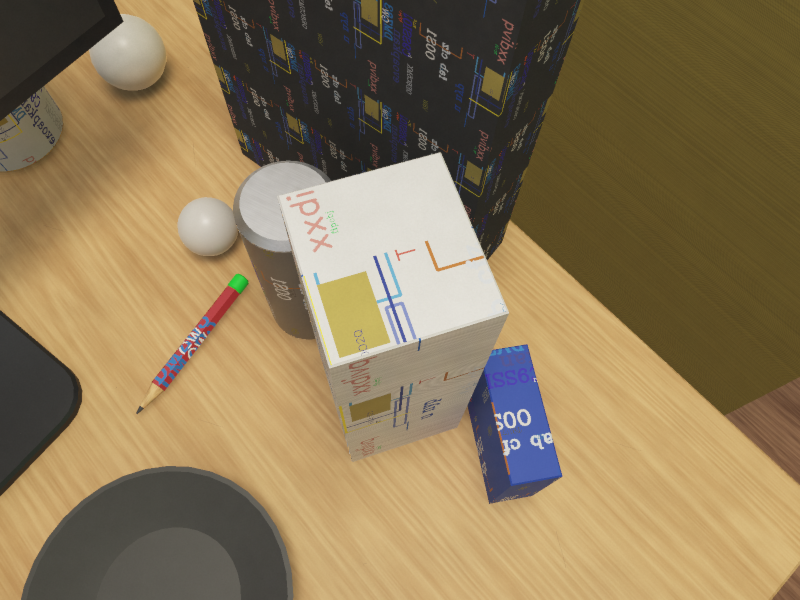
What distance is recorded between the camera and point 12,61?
0.335 m

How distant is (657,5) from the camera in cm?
66.3

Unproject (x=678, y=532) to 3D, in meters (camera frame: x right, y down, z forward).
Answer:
(0.167, 0.140, 0.406)

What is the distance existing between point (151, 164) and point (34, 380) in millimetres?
175

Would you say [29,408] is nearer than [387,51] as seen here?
No

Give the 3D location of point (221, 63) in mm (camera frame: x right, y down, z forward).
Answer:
(-108, -144, 410)

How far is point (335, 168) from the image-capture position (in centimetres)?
41.9

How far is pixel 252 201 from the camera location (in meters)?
0.335

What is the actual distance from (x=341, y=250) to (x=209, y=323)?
21.3 cm

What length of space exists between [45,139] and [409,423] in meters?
0.341

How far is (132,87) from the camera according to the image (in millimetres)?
504

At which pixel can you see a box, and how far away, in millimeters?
(512,427), 350 millimeters

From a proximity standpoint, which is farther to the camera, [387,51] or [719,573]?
[719,573]

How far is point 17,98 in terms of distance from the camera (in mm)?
350

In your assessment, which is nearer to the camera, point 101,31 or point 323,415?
point 101,31

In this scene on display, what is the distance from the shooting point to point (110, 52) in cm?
48.1

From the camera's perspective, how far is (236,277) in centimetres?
45.4

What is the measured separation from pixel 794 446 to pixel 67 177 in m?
1.291
